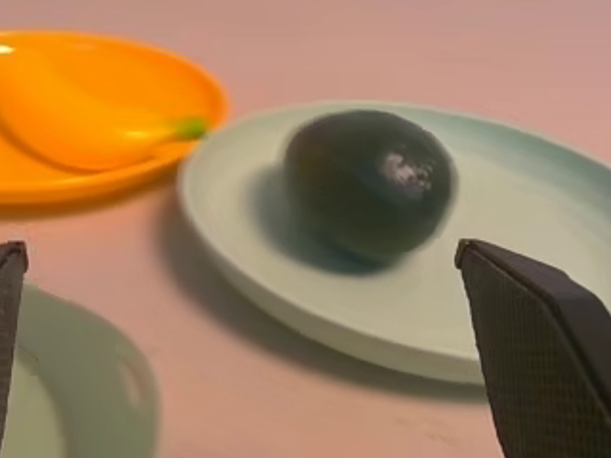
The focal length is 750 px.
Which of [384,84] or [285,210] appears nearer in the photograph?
[285,210]

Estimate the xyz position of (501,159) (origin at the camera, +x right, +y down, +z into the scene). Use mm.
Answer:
(91, -33, 374)

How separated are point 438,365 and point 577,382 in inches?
5.08

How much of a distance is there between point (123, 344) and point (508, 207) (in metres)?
0.19

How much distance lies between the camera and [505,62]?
532mm

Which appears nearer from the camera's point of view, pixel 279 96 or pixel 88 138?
pixel 88 138

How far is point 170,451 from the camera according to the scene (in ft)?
0.69

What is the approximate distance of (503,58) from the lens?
53.9 cm

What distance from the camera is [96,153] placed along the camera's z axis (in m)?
0.31

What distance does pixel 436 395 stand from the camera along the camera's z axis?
250 mm

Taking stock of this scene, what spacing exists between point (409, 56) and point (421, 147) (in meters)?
0.26

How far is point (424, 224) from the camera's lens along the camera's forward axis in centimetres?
27.2

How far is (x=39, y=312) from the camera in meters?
0.25

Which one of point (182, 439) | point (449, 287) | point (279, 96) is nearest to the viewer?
point (182, 439)

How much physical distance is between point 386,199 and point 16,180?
6.12 inches

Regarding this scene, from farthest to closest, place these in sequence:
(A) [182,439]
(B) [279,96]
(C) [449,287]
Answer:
(B) [279,96]
(C) [449,287]
(A) [182,439]

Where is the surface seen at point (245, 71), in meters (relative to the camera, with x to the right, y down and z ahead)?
(-0.037, -0.095, 0.454)

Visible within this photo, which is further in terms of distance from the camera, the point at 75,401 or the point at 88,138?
the point at 88,138

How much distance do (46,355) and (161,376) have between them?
0.04 meters

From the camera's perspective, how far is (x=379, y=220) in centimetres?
26.7

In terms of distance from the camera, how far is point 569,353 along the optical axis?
98 millimetres

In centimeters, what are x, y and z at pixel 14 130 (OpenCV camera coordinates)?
(-13.4, -4.6, 33.0)

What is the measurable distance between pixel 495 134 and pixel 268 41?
19.2 centimetres
